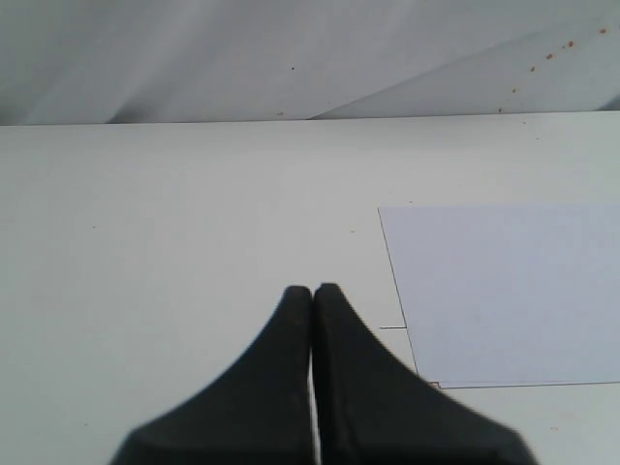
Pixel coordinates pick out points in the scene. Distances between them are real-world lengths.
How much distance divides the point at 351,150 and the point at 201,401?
0.56 metres

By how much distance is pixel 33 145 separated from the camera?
0.64 m

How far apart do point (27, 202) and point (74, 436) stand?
1.020 feet

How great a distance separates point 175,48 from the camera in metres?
0.64

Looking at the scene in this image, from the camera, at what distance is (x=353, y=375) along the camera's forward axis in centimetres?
7.5

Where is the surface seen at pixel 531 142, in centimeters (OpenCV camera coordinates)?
(28.7, -8.8, 61.8)

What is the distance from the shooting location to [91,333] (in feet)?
1.19

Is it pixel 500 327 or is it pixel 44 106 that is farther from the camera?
pixel 44 106

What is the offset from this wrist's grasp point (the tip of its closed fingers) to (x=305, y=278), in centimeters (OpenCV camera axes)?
(-0.4, 2.6, 28.7)

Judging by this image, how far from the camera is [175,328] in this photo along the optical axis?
36.4 cm

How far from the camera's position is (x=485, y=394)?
313 mm

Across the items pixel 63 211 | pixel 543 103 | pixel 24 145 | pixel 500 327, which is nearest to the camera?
pixel 500 327

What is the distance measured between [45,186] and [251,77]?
296mm

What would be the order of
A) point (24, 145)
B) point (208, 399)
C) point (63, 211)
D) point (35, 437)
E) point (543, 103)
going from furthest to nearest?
point (543, 103)
point (24, 145)
point (63, 211)
point (35, 437)
point (208, 399)

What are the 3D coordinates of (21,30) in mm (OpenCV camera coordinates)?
(-366, -231, 615)

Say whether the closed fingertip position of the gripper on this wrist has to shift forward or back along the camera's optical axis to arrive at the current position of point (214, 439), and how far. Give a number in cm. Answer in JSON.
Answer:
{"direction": "back", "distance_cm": 6.6}

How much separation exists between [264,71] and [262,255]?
327 mm

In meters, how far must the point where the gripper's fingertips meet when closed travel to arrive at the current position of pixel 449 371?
0.24

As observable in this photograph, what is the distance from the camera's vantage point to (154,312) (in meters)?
0.38

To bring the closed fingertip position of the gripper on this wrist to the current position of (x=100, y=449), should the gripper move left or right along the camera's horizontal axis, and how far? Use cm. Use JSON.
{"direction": "left", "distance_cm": 12.6}

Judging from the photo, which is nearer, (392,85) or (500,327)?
(500,327)

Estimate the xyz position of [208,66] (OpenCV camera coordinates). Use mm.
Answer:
(-136, -198, 655)

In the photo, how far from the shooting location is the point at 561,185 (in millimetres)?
528

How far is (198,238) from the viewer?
457 mm

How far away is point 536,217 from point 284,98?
377 mm

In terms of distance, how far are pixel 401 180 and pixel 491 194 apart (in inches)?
3.78

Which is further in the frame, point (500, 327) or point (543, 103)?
point (543, 103)
